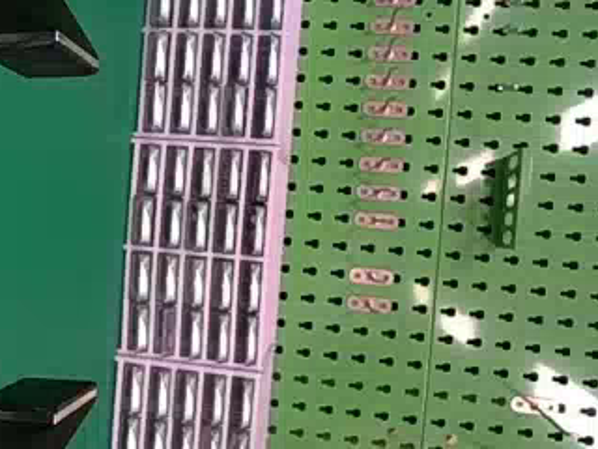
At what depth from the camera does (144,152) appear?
601 mm

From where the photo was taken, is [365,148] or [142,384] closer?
[142,384]

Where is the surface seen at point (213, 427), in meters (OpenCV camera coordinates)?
(-0.126, 0.300, 0.590)

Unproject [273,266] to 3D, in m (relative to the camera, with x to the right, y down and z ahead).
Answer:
(-0.041, 0.068, 0.656)

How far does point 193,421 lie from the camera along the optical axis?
0.586 m

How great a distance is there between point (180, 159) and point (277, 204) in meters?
0.161

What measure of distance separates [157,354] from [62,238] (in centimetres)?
23.0

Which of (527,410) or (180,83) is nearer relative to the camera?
(180,83)

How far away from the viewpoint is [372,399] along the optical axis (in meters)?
0.717

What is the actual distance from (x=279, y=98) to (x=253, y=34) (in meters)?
0.102

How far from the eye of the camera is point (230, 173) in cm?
58.2

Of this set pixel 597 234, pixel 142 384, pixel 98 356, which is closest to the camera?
pixel 98 356

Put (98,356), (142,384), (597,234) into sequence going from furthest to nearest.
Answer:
1. (597,234)
2. (142,384)
3. (98,356)

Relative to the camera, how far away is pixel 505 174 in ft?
2.205

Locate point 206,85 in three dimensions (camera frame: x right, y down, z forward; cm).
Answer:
(-13.8, -20.8, 60.1)

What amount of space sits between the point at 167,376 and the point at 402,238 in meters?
0.446

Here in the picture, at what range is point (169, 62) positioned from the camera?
1.984 ft

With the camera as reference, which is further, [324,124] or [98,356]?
[324,124]

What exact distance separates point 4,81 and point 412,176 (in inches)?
23.20

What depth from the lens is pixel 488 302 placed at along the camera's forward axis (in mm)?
701

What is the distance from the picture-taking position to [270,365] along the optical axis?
69.8 centimetres

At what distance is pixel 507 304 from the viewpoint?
2.291ft

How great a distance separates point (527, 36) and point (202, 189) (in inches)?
24.53
